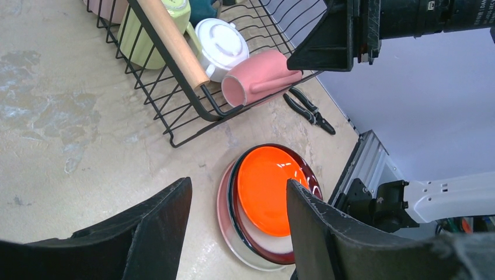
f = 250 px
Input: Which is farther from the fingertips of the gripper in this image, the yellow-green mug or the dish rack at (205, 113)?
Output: yellow-green mug
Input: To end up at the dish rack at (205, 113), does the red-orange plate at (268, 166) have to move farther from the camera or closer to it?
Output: closer
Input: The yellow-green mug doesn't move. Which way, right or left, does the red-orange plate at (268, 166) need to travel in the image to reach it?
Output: left
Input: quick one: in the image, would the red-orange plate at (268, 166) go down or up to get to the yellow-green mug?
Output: up
